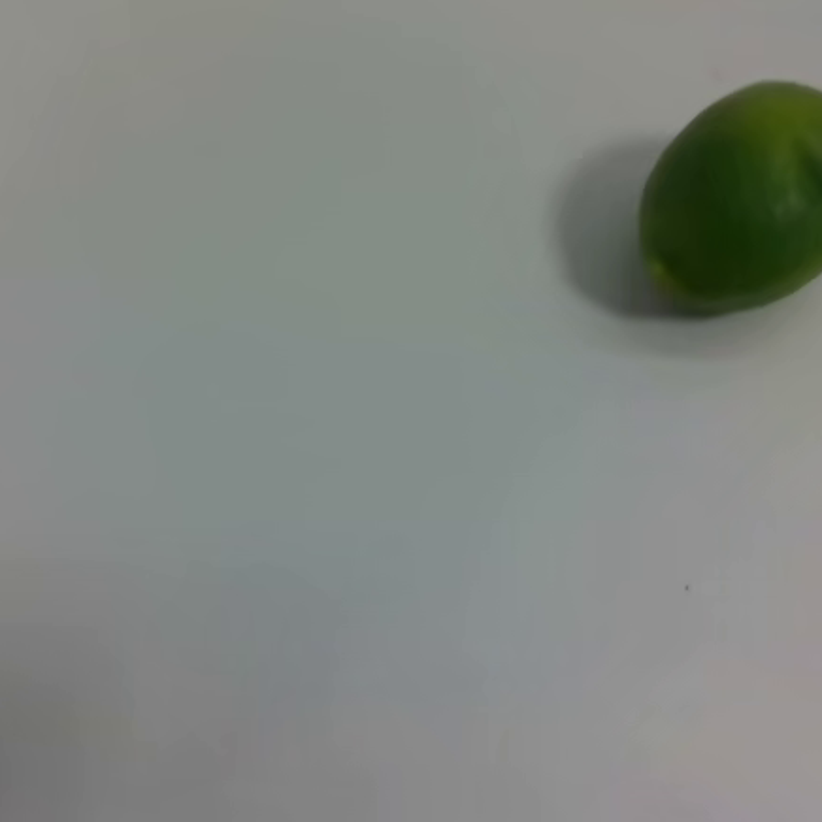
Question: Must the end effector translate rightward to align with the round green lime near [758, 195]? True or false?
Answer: true

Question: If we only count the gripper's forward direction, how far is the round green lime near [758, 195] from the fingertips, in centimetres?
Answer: 24.9 centimetres forward.

